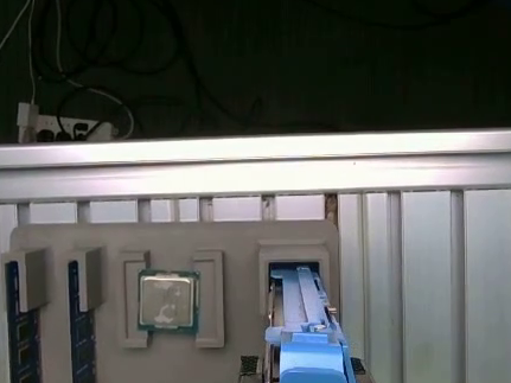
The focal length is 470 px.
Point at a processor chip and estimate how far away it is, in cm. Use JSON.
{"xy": [167, 300], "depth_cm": 28.3}
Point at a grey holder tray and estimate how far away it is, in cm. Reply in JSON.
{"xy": [238, 236], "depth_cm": 29.2}
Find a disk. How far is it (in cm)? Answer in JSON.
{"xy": [307, 350], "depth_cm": 13.3}
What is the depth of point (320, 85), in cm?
111.1
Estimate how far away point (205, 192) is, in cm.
29.9
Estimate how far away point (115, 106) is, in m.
1.133
